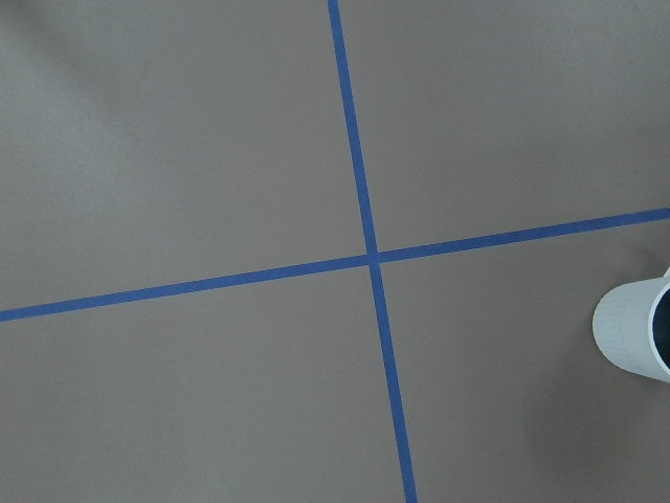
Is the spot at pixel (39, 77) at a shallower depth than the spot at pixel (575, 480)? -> No.
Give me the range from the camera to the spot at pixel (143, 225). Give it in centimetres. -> 46.5
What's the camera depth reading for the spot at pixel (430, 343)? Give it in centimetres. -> 43.2
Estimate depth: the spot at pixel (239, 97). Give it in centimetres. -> 47.3
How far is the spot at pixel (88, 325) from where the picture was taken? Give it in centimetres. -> 45.6
